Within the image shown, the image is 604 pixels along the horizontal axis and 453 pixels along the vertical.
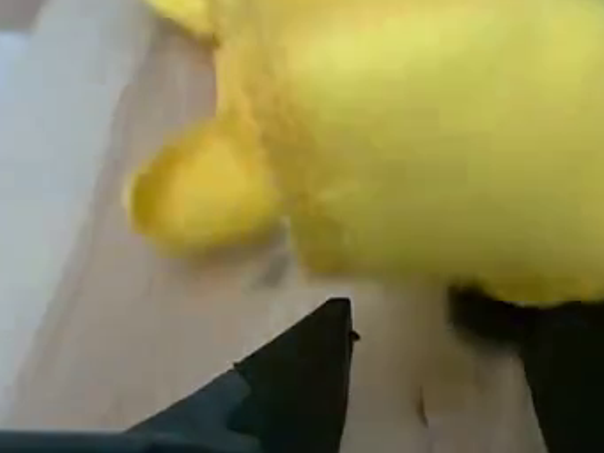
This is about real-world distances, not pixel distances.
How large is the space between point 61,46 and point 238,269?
10.0 centimetres

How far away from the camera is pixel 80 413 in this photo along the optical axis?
0.460ft

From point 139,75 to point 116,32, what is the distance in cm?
2.3

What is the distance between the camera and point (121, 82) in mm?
184

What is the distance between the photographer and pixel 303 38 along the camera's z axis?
0.252 ft

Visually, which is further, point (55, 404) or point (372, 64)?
point (55, 404)

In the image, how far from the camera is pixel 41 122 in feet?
0.589

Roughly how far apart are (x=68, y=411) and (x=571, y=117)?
0.413 ft

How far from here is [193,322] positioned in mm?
148

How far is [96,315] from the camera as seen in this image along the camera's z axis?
0.152 m

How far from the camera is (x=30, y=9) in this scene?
208mm

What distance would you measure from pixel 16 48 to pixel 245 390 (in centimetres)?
17.2

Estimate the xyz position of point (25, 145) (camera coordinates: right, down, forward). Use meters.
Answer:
(-0.077, -0.023, 0.176)

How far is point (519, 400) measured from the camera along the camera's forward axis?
0.405 ft

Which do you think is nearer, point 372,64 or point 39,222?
point 372,64

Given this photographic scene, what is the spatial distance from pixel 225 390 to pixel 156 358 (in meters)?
0.080

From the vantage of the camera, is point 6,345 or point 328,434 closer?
point 328,434

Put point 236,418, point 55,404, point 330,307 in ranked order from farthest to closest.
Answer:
point 55,404, point 330,307, point 236,418

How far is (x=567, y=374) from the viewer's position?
3.11 inches

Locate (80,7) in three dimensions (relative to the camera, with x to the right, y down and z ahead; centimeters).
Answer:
(-7.3, -7.4, 20.5)

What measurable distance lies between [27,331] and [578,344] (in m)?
0.129

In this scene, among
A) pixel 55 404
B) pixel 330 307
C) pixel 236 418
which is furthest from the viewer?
pixel 55 404

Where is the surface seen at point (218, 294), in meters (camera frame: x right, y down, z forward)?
(-0.021, 0.017, 0.151)
